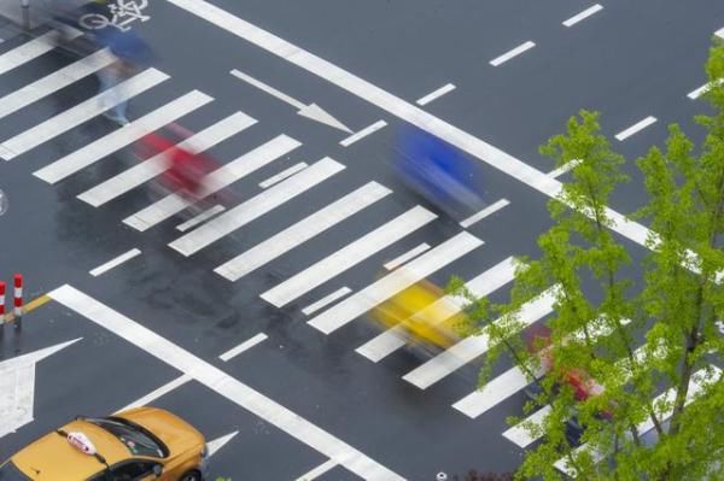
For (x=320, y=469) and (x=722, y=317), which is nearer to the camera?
(x=722, y=317)

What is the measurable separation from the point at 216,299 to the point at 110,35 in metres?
9.40

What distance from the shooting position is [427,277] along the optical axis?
47.0m

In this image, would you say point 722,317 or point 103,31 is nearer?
point 722,317

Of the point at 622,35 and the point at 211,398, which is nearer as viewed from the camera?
the point at 211,398

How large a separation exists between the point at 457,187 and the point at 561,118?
4.19 metres

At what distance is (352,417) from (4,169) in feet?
33.7

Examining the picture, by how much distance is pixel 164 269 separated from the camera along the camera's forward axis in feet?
153

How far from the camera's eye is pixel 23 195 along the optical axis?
48.4m

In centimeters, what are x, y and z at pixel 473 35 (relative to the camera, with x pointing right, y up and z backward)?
(261, 480, -5425)

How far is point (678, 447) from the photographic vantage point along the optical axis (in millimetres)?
34125

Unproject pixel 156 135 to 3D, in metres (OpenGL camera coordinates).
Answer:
(-4.43, 2.26, -49.94)

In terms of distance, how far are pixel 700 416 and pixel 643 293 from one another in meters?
2.48

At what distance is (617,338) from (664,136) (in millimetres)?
16474

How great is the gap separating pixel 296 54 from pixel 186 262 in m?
8.03

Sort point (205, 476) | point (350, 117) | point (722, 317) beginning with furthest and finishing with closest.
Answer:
point (350, 117), point (205, 476), point (722, 317)

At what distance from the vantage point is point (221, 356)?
4484 centimetres

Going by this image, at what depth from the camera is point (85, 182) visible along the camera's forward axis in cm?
4881

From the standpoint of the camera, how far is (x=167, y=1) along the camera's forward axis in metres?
54.4

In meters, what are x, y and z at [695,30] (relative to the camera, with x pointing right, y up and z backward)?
(7.93, 4.99, -55.09)

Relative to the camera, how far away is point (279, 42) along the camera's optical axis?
53.4m

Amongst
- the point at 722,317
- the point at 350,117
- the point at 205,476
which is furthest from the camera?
the point at 350,117

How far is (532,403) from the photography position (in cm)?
3697
